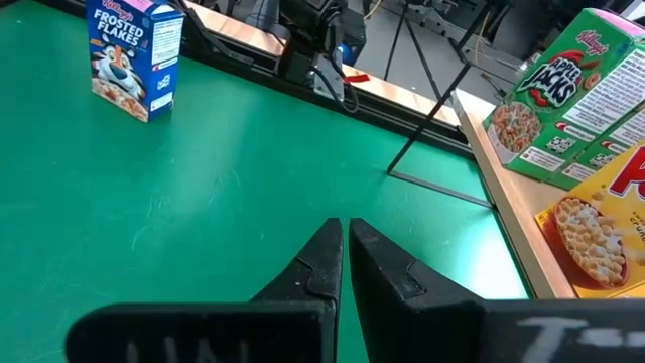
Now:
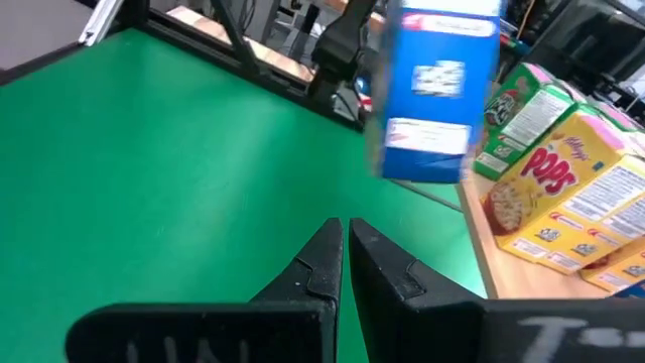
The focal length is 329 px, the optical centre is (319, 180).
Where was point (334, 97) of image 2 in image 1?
[312, 73]
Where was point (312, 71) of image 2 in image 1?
[283, 41]
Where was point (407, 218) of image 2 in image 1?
[419, 222]
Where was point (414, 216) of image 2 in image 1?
[427, 218]
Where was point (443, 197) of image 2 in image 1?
[457, 185]
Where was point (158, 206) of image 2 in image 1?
[65, 275]
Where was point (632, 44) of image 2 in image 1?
out of view
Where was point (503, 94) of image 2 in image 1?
[556, 55]
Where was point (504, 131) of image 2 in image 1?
[568, 113]
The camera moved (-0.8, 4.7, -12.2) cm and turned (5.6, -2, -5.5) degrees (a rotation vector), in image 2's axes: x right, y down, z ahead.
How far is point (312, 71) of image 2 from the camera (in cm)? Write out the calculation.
Match in image 1: (283, 41)
Lens distortion: small
Without the rotation = (283, 41) rotated by (-5.6, 2, 5.5) degrees = (307, 76)
Disparity in x = 307 - 312 = -5 px, too small to triangulate
Depth ≈ 77.1 cm
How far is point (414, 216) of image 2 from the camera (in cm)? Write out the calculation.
Match in image 1: (427, 218)
Lens distortion: small
Without the rotation = (427, 218) rotated by (-5.6, 2, 5.5) degrees = (436, 263)
Disparity in y = 263 - 216 = 47 px
Pixels from centre = 263 - 180 = 83 px
Depth = (focal length · move down - pixels from centre · move ahead) / disparity = (329 · 4.7 - 83 · (-12.2)) / 47 = (1546.3 - (-1012.6)) / 47 = 2558.9 / 47 = 54.4 cm
